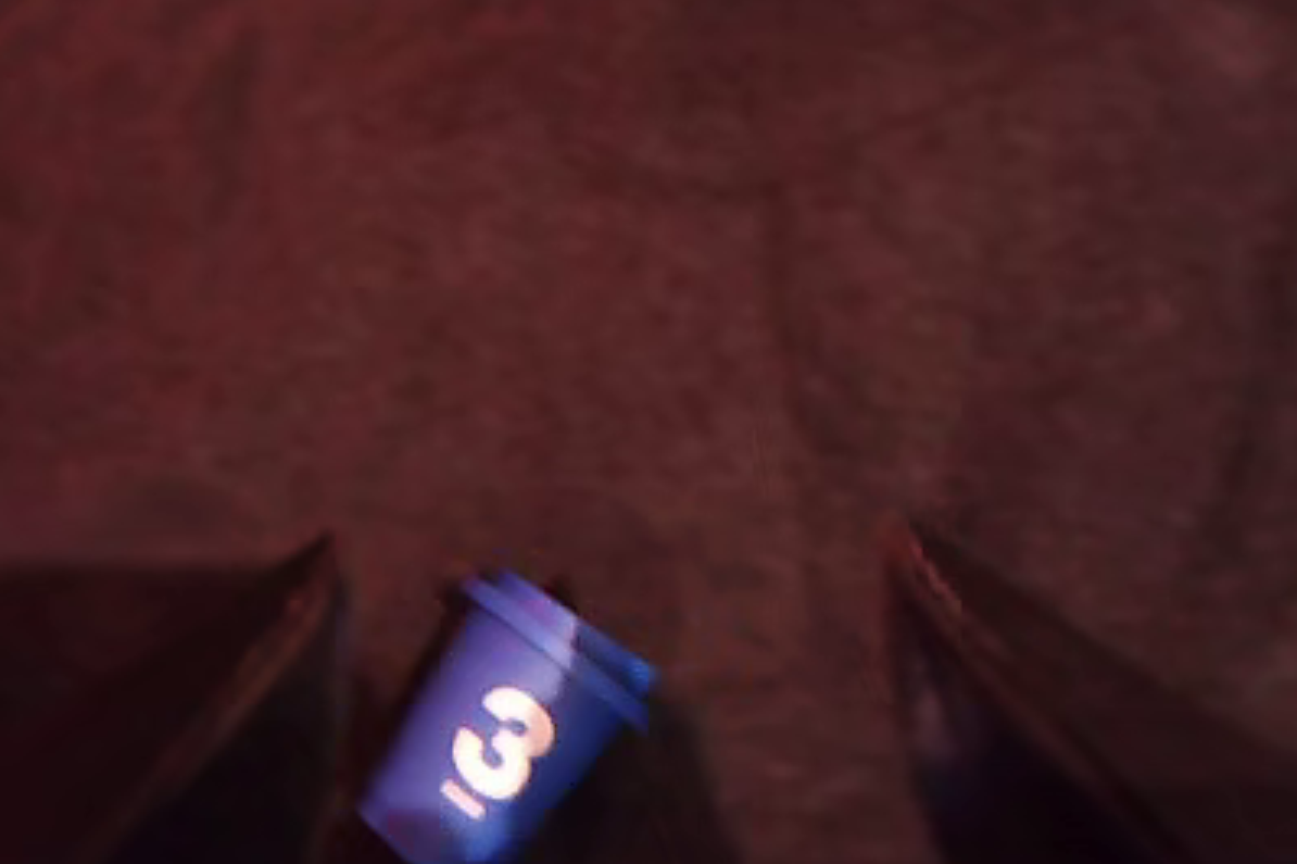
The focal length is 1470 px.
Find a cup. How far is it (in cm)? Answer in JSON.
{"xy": [526, 699], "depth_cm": 21.8}
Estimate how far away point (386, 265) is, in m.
0.304
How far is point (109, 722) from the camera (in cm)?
9.4
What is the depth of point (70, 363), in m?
0.310
